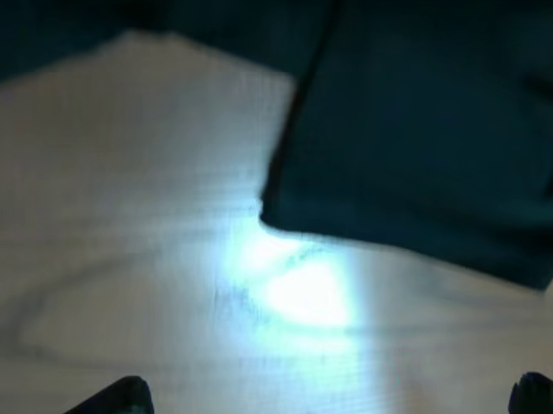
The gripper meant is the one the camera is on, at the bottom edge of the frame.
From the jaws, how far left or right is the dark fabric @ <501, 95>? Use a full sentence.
The lateral move that lines the hand up with the dark fabric @ <501, 95> is 75 millimeters to the right.

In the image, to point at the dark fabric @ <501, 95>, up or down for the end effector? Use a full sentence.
In the camera picture, the jaws need to travel toward the dark fabric @ <501, 95> by going up.

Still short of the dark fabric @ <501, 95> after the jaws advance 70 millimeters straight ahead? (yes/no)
yes

